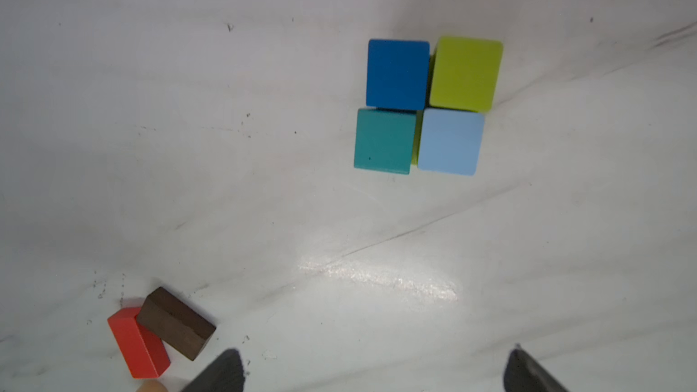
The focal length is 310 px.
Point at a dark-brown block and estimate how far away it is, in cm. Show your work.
Position in the image: (166, 316)
Endpoints: (144, 301), (205, 344)
Size in pixels = √((205 − 144)² + (344 − 301)²) = 75 px
Real size ≈ 6.0 cm
Distance = focal length × real size / size in pixels = 310 × 6.0 / 75 = 24.8 cm
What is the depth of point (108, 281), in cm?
27.4
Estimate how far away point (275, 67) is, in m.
0.20
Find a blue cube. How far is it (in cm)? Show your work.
Position in the image: (396, 58)
Endpoints: (367, 74), (427, 76)
Size in pixels = √((427 − 367)² + (76 − 74)²) = 60 px
Real size ≈ 2.9 cm
Distance = focal length × real size / size in pixels = 310 × 2.9 / 60 = 15.0 cm
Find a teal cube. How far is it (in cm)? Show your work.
Position in the image: (387, 129)
Endpoints: (356, 138), (413, 143)
Size in pixels = √((413 − 356)² + (143 − 138)²) = 57 px
Real size ≈ 3.0 cm
Distance = focal length × real size / size in pixels = 310 × 3.0 / 57 = 16.3 cm
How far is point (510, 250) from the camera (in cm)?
21.0
